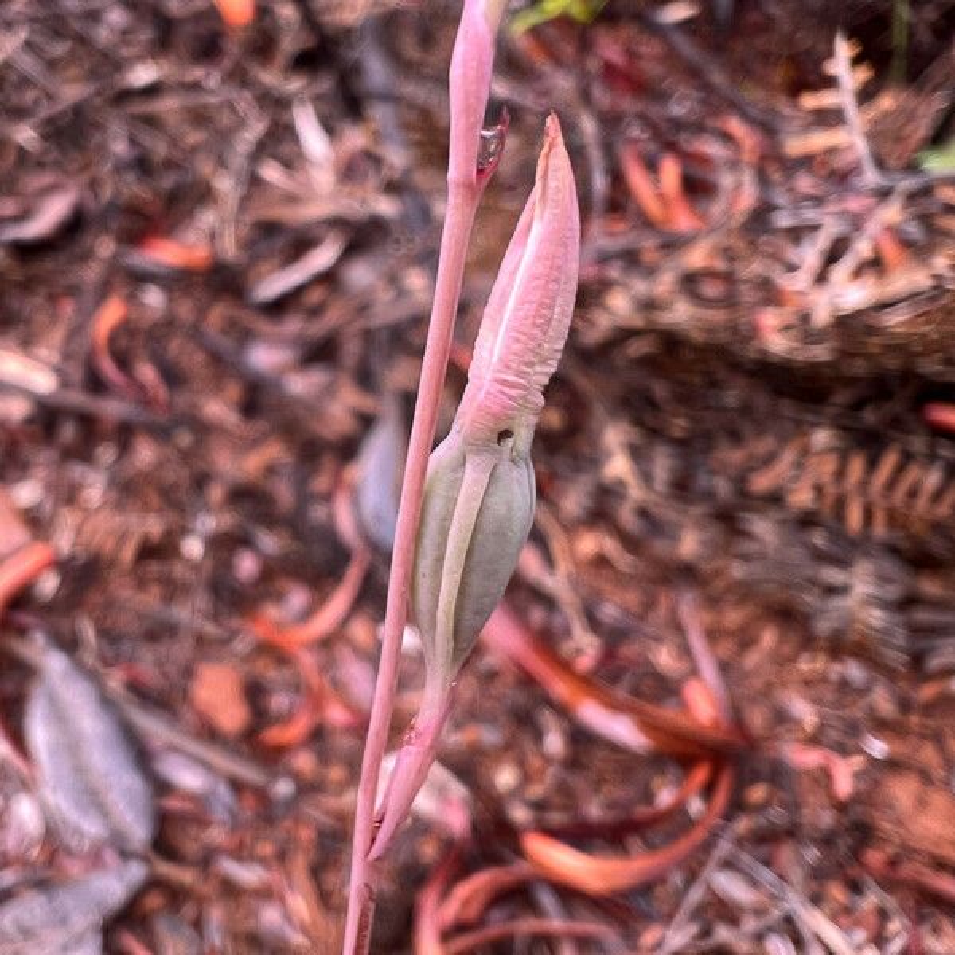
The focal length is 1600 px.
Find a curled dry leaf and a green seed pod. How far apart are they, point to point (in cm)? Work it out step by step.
Curled dry leaf: pixel (86, 760), depth ≈ 13.2 cm
Green seed pod: pixel (467, 543), depth ≈ 9.1 cm
Difference in the image plane ≈ 3.7 cm
Depth difference = 13.2 - 9.1 = 4.1 cm
Total distance = sqrt(difference in the image plane^2 + depth difference^2) = sqrt(3.7^2 + 4.1^2) = 5.5 cm
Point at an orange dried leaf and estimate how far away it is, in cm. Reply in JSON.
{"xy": [604, 701], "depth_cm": 13.4}
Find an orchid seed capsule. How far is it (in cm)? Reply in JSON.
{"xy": [497, 425], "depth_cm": 8.9}
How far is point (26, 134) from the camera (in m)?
0.173
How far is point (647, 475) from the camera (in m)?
0.145
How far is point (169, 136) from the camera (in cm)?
17.3
